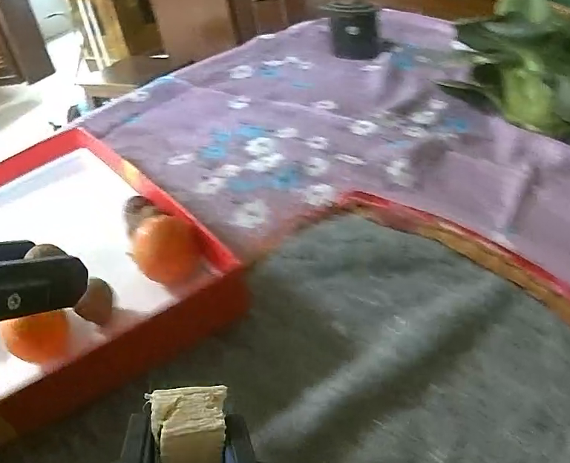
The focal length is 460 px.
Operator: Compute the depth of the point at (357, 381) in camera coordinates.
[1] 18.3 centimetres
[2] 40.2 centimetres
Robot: 1
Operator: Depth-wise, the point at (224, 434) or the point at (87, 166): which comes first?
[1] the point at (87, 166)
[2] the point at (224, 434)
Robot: 2
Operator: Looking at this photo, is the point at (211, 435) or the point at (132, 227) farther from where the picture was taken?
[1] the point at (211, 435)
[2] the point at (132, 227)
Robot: 2
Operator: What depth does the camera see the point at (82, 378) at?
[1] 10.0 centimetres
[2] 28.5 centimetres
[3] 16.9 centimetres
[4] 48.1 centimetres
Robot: 3
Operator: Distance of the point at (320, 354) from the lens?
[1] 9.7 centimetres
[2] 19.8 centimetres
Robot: 2
